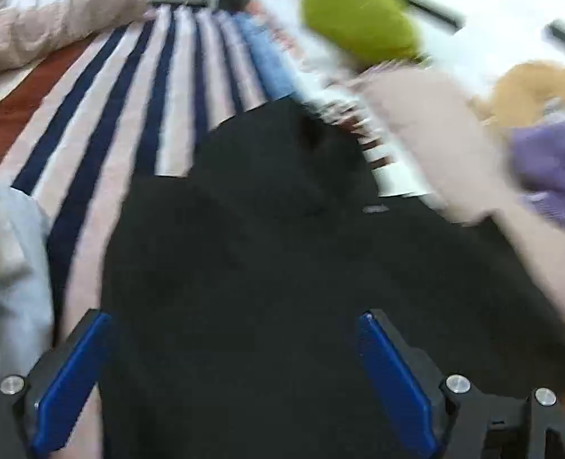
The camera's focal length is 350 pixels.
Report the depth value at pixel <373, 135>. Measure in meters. approx. 0.635 meters
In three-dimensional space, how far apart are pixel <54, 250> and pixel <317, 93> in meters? approx. 0.630 meters
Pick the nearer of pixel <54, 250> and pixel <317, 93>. pixel <54, 250>
